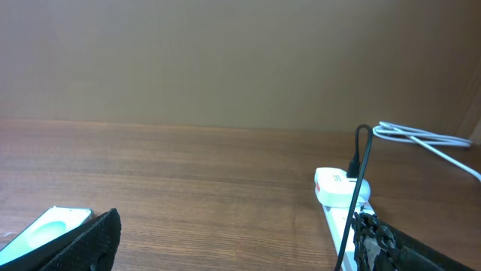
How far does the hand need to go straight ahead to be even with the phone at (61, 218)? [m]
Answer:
approx. 0.180 m
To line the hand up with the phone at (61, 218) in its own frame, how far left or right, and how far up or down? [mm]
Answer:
left 244 mm, then down 171 mm
